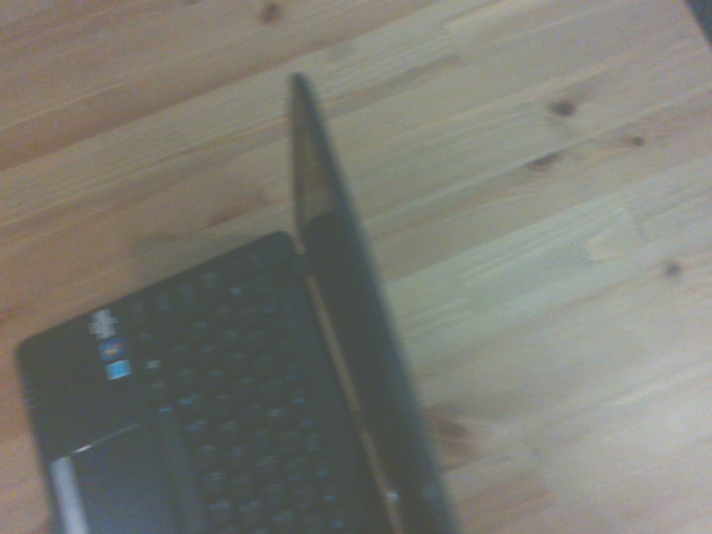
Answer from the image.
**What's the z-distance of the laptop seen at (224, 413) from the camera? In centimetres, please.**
44.7 cm, roughly.

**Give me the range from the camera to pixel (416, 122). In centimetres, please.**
Roughly 50.9 cm.

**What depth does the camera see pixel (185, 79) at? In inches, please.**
Depth: 20.5 in.

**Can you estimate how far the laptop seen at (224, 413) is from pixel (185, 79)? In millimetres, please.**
Looks like 257 mm.

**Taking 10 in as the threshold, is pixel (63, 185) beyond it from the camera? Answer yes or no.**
yes

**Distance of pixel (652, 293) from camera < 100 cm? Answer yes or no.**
yes

